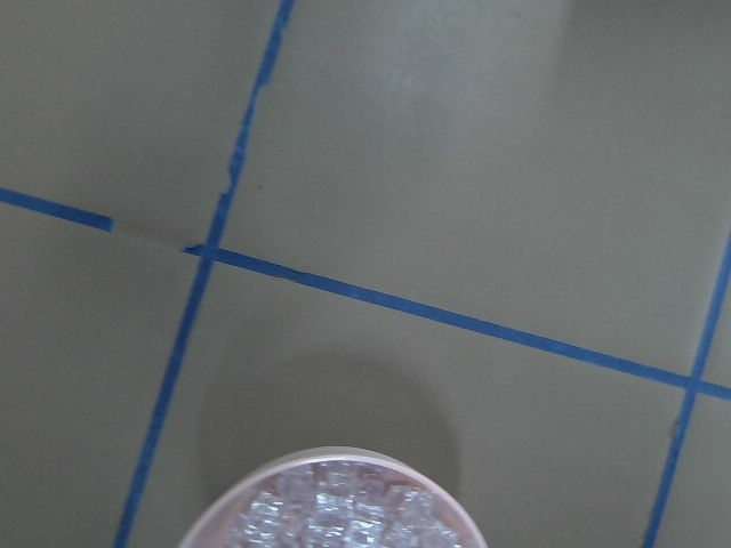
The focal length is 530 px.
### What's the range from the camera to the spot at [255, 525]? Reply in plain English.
The depth is 35.7 centimetres.

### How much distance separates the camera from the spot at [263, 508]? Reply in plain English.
36.0 centimetres.

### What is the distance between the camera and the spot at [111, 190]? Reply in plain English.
About 38.7 centimetres.

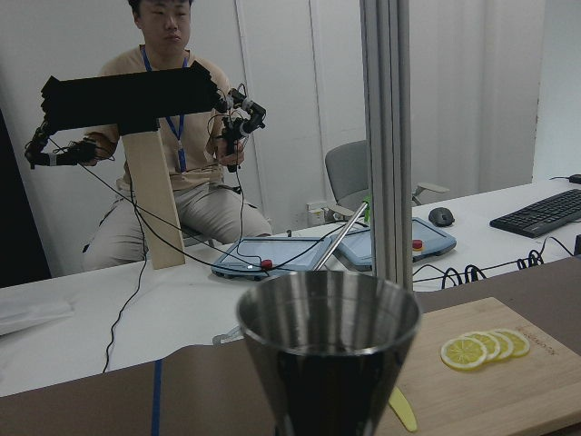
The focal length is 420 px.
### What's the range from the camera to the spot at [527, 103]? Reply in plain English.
The depth is 223.9 centimetres.

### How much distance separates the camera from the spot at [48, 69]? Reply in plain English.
211.2 centimetres.

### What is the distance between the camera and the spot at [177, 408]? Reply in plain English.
About 55.5 centimetres.

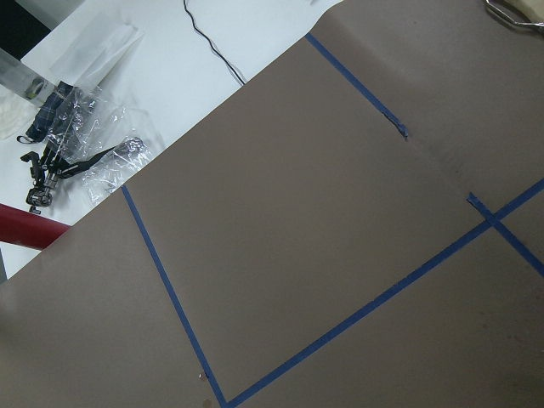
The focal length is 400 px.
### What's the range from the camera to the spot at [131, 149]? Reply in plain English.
The depth is 81.1 centimetres.

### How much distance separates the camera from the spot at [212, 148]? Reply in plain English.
63.5 centimetres.

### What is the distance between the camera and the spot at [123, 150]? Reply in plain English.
About 81.3 centimetres.

